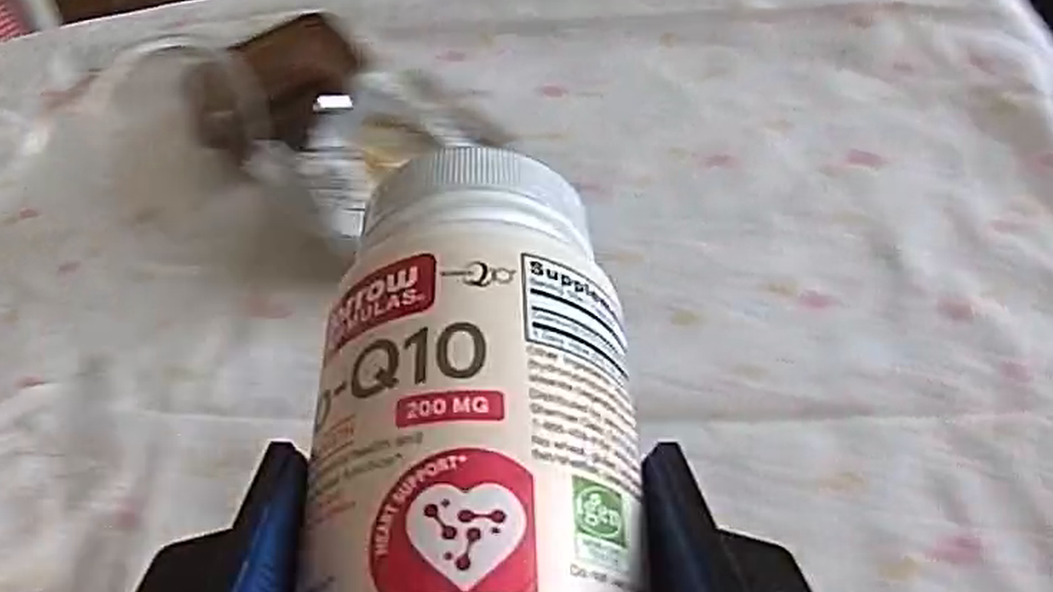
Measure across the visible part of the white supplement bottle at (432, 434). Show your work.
True size ≈ 4.1 cm
Edges: (314, 423), (643, 454)
Size in pixels = √((643 - 314)² + (454 - 423)²) = 330 px
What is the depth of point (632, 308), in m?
0.254
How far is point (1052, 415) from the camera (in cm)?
19.4
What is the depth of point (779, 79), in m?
0.315
